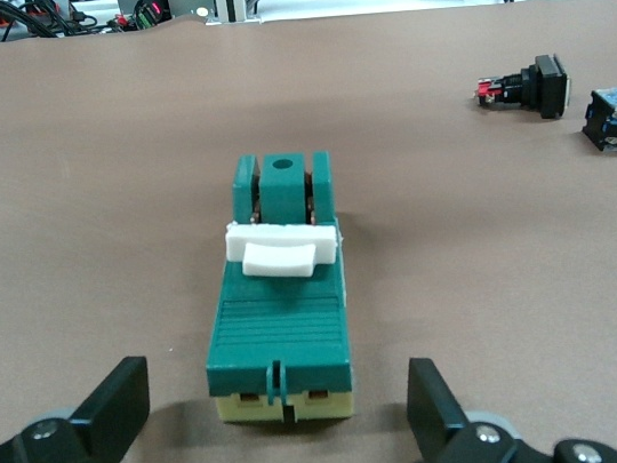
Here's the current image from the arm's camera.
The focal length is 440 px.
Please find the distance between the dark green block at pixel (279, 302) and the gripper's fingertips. 3.8 cm
